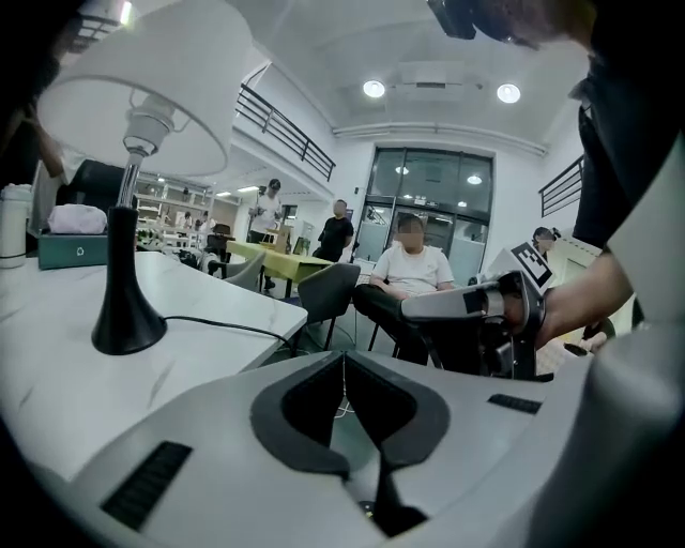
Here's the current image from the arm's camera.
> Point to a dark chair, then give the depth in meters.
(x=321, y=294), 0.87 metres
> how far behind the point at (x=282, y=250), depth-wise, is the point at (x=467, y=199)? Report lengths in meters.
About 1.81 metres
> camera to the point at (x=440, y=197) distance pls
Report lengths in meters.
About 3.56 metres
